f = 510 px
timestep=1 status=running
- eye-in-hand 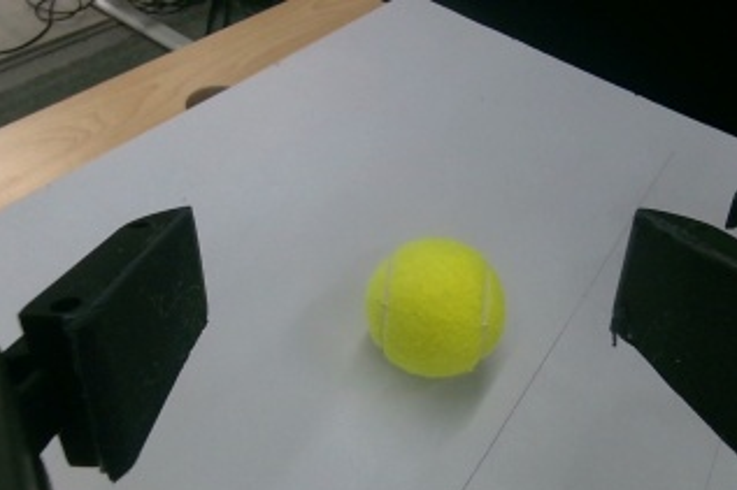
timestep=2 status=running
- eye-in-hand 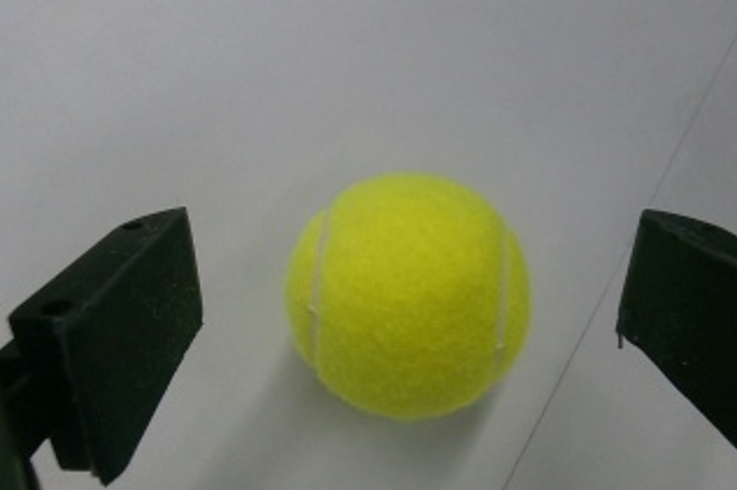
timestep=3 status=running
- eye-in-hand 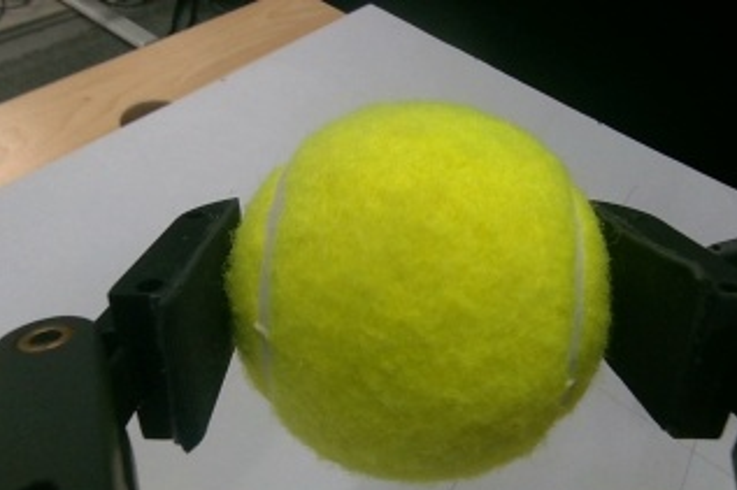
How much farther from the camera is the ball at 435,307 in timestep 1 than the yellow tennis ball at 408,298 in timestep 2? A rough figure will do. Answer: 104 mm
